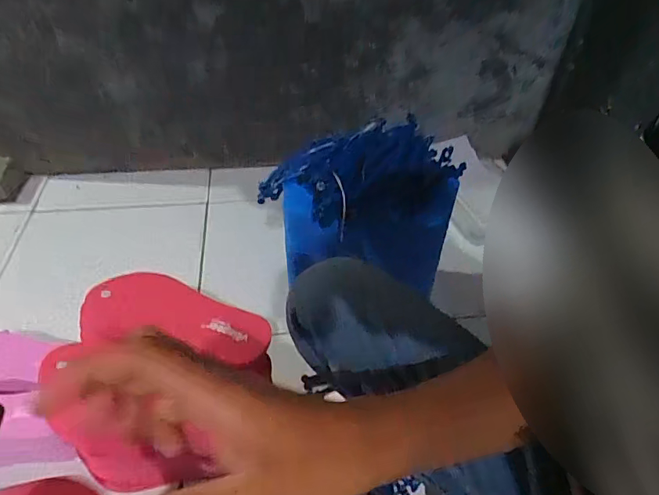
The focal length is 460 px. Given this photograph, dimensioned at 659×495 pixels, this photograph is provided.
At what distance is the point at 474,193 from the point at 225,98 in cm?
66.6

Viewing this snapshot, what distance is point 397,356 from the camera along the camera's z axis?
454 mm

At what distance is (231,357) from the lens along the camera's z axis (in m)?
0.567

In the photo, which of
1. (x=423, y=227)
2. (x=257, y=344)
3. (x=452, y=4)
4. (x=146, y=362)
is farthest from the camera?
(x=452, y=4)

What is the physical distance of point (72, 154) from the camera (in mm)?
1093

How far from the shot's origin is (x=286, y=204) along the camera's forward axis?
2.300 ft

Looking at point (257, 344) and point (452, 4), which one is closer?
point (257, 344)

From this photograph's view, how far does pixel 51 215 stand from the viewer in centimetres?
103.5

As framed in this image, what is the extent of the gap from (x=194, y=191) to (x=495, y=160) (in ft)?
2.450

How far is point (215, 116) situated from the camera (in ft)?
3.896

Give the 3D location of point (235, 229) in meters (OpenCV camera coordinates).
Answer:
(-0.219, -0.041, 1.086)

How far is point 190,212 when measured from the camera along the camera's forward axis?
1.094 metres

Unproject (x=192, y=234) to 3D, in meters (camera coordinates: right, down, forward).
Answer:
(-0.333, -0.031, 1.132)

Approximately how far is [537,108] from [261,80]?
26.32 inches

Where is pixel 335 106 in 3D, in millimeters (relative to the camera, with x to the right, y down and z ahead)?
(15, -367, 1212)

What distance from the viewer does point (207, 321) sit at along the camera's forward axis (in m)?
0.580

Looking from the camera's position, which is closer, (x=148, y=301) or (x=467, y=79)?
(x=148, y=301)

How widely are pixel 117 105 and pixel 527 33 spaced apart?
914 mm

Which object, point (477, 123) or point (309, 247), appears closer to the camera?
point (309, 247)

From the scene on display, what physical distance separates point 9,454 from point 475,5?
1208mm

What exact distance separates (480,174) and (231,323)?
0.815m

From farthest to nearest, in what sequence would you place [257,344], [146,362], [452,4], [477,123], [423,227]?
[477,123] → [452,4] → [423,227] → [257,344] → [146,362]

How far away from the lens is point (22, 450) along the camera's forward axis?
63.1 cm
